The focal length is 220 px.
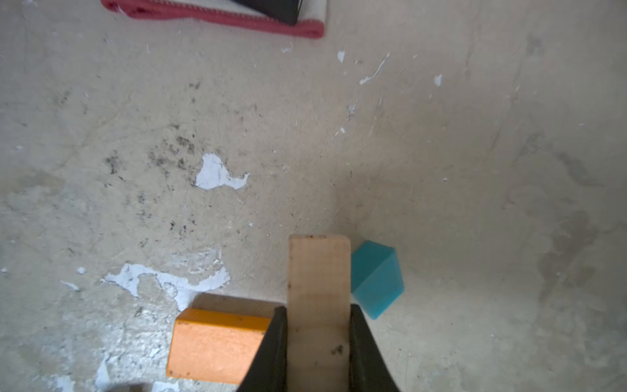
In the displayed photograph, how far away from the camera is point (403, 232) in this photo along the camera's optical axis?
149 mm

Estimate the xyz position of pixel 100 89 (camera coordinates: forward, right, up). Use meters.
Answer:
(0.132, -0.127, 0.059)

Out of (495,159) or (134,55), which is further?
(495,159)

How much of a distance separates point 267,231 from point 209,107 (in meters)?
0.081

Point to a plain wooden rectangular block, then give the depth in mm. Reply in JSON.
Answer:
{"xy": [318, 268], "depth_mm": 84}

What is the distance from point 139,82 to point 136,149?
3.9cm

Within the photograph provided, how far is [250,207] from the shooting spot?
139 millimetres

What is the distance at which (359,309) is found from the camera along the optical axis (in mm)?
87

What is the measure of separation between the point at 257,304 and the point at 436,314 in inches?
4.65

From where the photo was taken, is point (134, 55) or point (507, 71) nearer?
point (134, 55)

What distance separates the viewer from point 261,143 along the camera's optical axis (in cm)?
14.1

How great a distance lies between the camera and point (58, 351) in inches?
4.85

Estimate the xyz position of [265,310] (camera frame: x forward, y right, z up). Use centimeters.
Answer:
(13.7, -2.9, -6.7)

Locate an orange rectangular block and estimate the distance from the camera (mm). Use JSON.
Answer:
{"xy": [217, 346], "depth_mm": 121}

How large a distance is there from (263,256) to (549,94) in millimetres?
239

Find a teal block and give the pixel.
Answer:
[376, 278]

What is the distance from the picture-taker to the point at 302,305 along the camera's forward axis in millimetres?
84

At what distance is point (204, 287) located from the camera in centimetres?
13.4

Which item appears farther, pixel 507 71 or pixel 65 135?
pixel 507 71

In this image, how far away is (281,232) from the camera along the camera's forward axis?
0.459 ft
